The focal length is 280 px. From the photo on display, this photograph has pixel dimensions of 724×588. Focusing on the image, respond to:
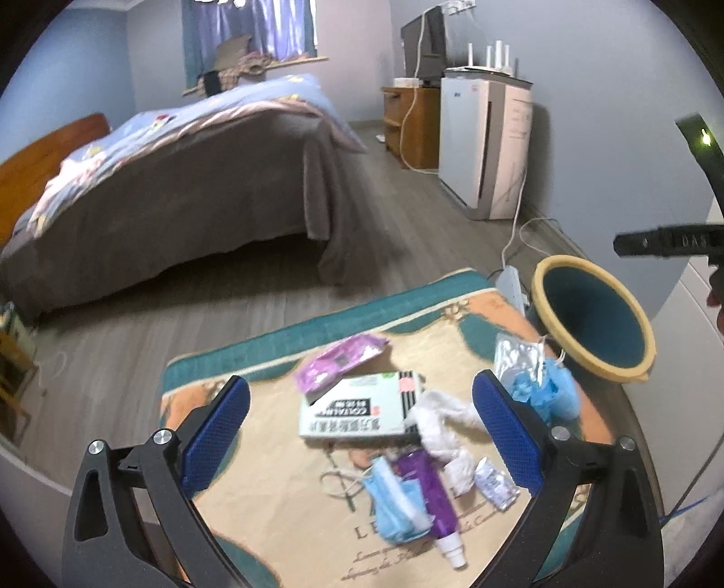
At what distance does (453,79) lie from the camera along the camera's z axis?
0.802 m

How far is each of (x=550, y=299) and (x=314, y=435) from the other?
1.488 feet

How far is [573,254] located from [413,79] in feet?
3.825

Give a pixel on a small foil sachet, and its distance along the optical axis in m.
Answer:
(496, 482), 0.203 m

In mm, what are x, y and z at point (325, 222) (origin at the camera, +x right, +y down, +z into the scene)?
(-92, -189, 667)

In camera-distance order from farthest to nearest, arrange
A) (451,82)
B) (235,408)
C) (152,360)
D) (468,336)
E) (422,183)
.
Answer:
(422,183) → (451,82) → (152,360) → (468,336) → (235,408)

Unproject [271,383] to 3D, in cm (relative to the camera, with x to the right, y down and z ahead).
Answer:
(-10.8, 10.0, 30.8)

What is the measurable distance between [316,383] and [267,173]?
0.535 m

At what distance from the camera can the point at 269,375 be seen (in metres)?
0.314

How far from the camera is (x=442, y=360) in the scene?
1.048 ft

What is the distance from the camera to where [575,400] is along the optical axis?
0.216 m

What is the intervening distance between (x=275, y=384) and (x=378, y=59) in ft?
10.562

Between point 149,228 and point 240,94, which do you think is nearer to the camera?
point 240,94

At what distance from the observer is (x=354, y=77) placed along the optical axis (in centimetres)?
227.0

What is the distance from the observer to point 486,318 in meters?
0.354

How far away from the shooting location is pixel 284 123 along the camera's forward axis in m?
0.540

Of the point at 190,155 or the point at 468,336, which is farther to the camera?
the point at 190,155

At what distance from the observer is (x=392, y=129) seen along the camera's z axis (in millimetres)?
1460
